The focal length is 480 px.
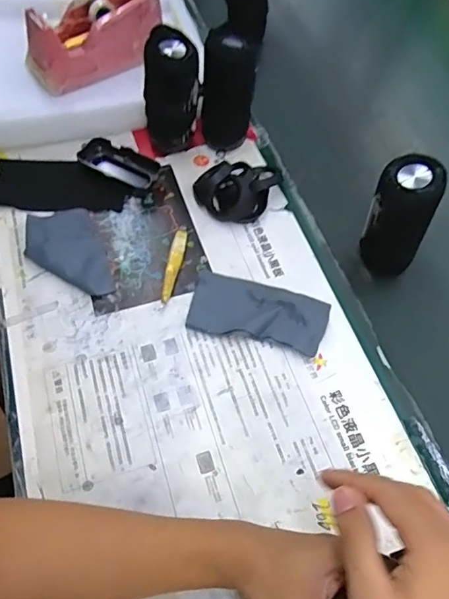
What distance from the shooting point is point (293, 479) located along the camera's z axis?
45.7cm

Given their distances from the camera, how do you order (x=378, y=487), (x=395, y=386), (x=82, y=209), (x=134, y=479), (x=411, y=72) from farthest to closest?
(x=411, y=72), (x=82, y=209), (x=395, y=386), (x=134, y=479), (x=378, y=487)

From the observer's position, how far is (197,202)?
63.4 centimetres

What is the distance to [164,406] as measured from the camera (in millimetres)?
494

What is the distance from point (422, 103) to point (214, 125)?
29.19 inches

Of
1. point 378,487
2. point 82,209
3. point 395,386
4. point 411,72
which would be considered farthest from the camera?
point 411,72

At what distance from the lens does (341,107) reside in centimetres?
120.7

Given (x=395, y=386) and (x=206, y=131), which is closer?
(x=395, y=386)

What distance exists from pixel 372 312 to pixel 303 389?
0.450 ft

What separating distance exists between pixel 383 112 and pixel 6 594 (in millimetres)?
1215

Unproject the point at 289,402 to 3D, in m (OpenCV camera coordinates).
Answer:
(0.068, 0.107, 0.497)

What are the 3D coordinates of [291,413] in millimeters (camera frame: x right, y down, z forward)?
(70, 118, 491)

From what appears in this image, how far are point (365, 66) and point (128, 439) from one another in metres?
1.15

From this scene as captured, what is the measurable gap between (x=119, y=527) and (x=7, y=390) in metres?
0.21

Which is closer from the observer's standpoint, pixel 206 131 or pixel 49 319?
pixel 49 319

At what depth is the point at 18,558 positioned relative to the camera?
362 millimetres

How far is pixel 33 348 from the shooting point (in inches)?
20.65

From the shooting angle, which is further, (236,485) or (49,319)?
(49,319)

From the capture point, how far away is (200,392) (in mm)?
503

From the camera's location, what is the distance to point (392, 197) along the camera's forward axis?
50.8 centimetres

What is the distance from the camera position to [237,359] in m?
0.52

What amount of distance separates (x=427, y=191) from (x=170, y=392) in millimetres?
337

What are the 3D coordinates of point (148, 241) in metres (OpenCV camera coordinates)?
(-0.095, -0.073, 0.609)
